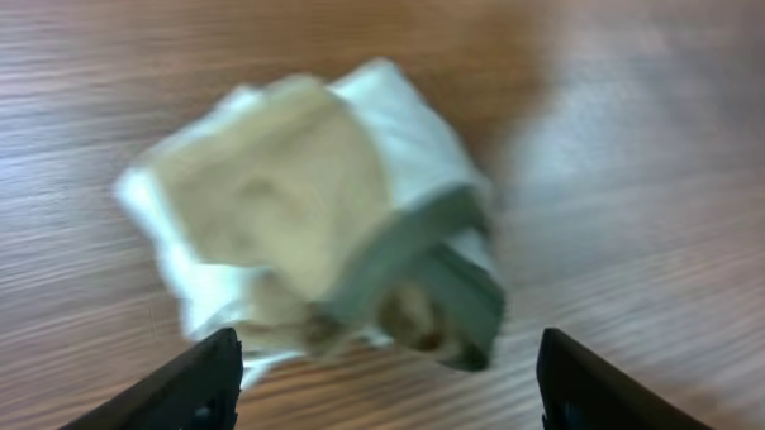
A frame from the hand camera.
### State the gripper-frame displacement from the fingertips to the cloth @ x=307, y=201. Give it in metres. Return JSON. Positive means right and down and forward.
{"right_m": -0.02, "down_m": -0.02, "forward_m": 0.04}

